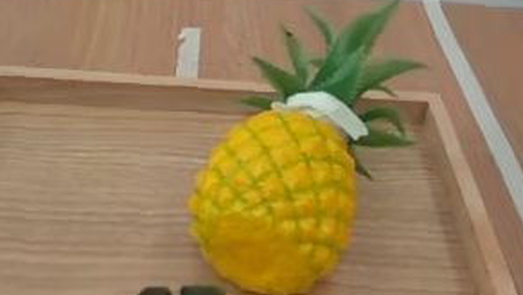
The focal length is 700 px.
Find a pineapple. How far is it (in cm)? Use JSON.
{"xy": [274, 200], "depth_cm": 22.8}
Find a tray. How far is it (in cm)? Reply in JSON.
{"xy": [6, 205], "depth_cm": 28.6}
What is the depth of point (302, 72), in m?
0.30
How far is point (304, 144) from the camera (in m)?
0.24
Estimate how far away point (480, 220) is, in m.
0.28
